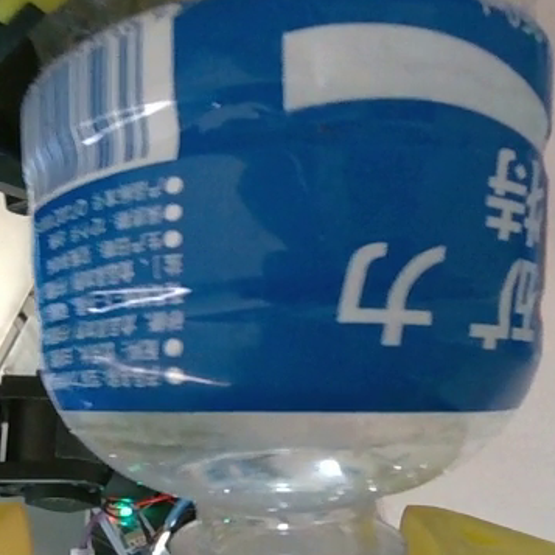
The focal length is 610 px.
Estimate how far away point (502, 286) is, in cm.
6.2
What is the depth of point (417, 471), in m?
0.067
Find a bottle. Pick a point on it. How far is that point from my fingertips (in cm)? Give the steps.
Where the fingertips would meet: pixel (214, 534), depth: about 9.4 cm
Bottle: pixel (286, 137), depth: about 5.6 cm
Ahead = object depth - fingertip depth = 5.6 - 9.4 = -3.8 cm
Right of the fingertips: about 0.6 cm
Down from the fingertips: about -5.0 cm
Distance = sqrt(ahead^2 + right^2 + down^2) = sqrt((-3.8)^2 + 0.6^2 + (-5.0)^2) = 6.3 cm
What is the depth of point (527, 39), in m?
0.063
